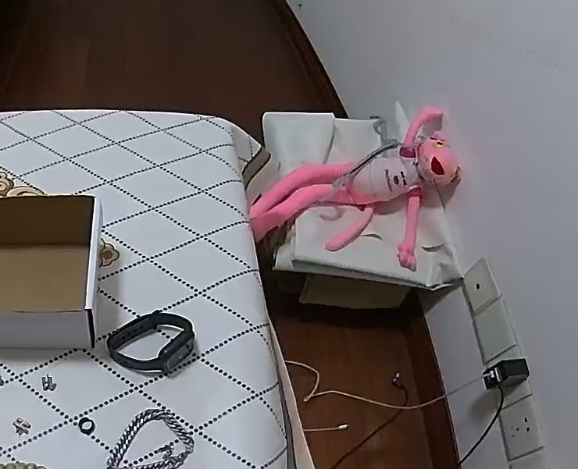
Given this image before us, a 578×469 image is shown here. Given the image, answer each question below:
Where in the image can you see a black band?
(152, 341)

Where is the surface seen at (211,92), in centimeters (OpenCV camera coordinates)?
(-22.0, -44.5, 143.8)

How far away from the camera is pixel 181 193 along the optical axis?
536 mm

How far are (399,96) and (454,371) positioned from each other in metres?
0.638

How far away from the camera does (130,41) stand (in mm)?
1524

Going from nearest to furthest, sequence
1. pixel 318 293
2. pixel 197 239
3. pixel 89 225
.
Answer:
pixel 89 225
pixel 197 239
pixel 318 293

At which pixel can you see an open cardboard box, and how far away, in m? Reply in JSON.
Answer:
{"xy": [0, 275], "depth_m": 0.404}

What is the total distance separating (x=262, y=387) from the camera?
16.40 inches

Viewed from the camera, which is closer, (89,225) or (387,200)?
(89,225)

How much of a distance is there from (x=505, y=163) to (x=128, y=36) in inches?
51.84

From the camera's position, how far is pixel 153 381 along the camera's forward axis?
0.392 meters

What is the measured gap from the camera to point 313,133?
3.504ft

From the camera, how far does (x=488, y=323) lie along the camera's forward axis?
820 mm

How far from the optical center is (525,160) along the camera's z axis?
29.34 inches

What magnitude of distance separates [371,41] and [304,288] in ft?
2.432

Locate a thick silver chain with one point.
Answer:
(152,442)

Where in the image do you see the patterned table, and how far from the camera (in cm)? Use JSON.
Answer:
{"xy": [203, 243], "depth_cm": 49.8}

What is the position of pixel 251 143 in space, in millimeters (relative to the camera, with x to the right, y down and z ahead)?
(-50, -133, 691)

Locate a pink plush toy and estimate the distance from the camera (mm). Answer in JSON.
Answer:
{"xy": [375, 181], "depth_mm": 959}

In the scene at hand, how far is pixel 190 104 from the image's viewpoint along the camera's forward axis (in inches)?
54.00

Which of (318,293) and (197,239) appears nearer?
(197,239)

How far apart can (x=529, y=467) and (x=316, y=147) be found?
29.81 inches
